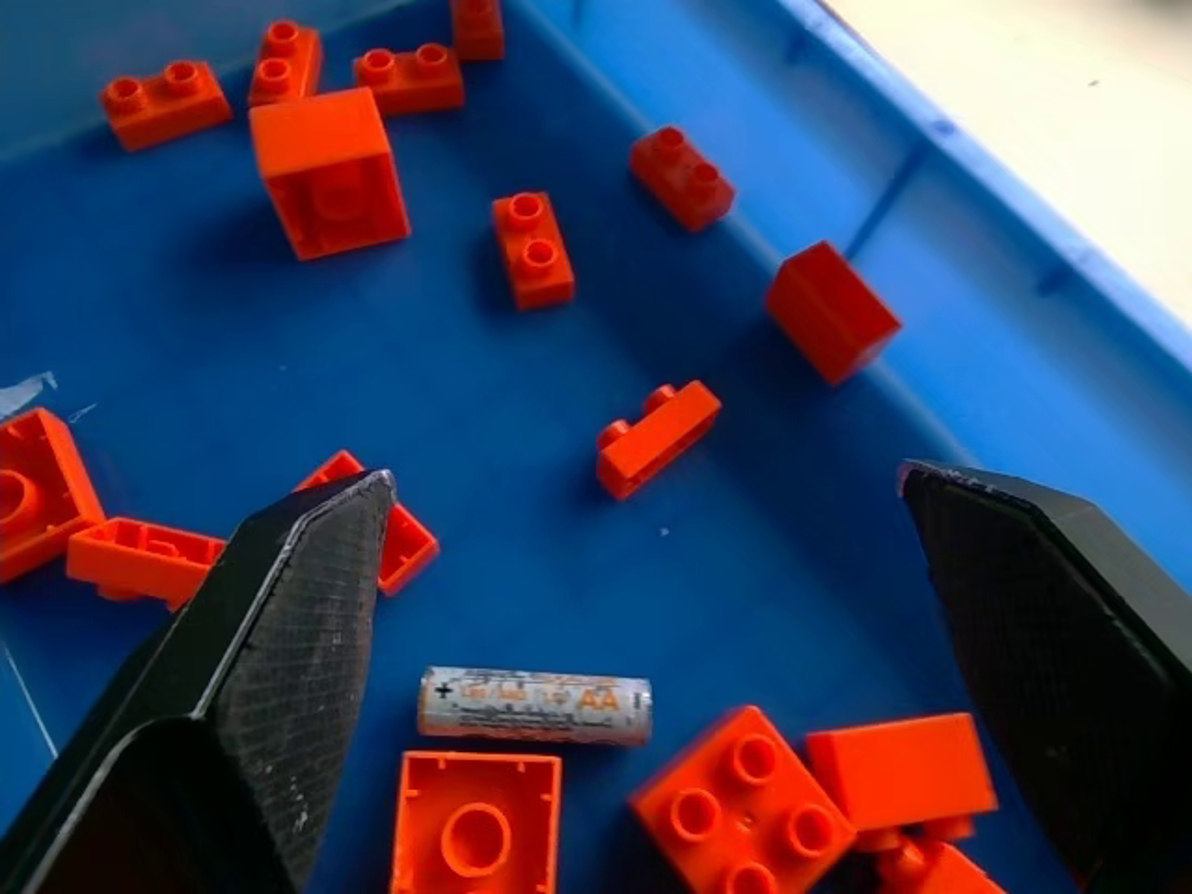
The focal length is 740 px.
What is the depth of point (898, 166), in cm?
17.3
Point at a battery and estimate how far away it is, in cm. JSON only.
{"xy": [531, 706], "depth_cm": 14.5}
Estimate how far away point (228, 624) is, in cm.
6.3
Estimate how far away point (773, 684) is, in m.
0.161
